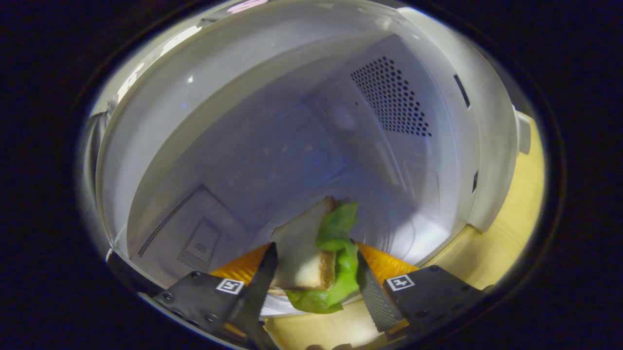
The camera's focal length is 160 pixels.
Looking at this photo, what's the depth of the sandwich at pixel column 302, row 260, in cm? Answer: About 10.6 cm.
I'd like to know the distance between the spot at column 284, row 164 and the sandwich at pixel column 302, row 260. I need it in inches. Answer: About 8.5 in.
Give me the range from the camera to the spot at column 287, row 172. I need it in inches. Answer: About 11.8 in.
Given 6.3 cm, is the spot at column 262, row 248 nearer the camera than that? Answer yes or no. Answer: No.
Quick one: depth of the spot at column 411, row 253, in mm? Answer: About 114 mm.
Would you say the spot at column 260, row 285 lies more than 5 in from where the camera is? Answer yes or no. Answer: No.
